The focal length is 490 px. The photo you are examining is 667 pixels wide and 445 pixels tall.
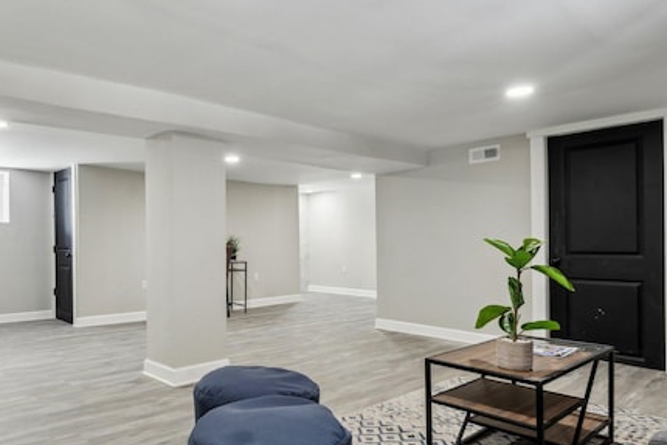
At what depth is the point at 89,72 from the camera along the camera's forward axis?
9.71 ft

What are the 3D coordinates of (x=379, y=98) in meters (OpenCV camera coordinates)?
(0.32, -0.93, 3.83)

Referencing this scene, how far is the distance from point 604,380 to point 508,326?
2.15m

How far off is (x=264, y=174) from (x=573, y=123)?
172 inches

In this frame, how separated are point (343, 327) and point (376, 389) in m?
2.68

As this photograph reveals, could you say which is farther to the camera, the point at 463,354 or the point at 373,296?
the point at 373,296

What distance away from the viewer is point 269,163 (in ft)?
21.7

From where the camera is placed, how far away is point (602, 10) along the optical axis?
2.52 m

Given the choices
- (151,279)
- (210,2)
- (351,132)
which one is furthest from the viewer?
(351,132)

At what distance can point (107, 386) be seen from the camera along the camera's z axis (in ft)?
12.0

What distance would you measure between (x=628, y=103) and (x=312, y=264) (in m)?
7.54

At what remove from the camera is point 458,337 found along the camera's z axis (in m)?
5.63

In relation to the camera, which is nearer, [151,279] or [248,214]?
[151,279]

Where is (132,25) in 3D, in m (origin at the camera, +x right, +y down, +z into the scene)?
(-0.99, -0.97, 2.38)

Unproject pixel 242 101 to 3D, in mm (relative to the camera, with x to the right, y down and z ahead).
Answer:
(-702, -917, 3749)

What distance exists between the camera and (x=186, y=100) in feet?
11.8

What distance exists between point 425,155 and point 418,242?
1026mm

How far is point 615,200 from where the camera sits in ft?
15.6

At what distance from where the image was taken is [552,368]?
2.39m

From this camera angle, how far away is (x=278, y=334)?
599 centimetres

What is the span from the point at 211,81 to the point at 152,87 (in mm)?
446

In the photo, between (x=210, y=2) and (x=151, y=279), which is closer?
(x=210, y=2)

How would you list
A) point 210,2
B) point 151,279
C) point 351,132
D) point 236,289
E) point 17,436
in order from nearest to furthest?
point 210,2 < point 17,436 < point 151,279 < point 351,132 < point 236,289
